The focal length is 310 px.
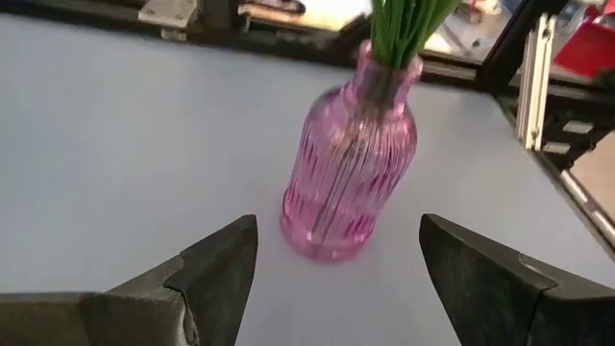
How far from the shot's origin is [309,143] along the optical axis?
15.8 cm

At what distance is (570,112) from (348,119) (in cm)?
48.0

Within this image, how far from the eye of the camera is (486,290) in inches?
2.82

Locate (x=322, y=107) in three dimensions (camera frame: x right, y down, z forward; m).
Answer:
(0.006, -0.034, 0.155)

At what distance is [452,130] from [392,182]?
0.232 metres

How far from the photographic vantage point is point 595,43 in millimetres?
2882

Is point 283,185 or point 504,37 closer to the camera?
point 283,185

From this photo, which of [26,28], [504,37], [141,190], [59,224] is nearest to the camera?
[59,224]

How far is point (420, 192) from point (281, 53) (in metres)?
0.232

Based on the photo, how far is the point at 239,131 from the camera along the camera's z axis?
277 millimetres

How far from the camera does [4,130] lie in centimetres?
22.5

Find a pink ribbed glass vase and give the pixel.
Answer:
(348, 158)

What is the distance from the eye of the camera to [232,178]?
0.240 m

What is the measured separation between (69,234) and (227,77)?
0.209 metres

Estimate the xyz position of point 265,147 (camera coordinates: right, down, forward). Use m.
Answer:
(-0.039, -0.025, 0.270)

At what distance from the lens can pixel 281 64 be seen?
0.368 m

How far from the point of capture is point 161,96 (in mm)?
287

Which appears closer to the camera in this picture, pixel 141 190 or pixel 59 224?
pixel 59 224
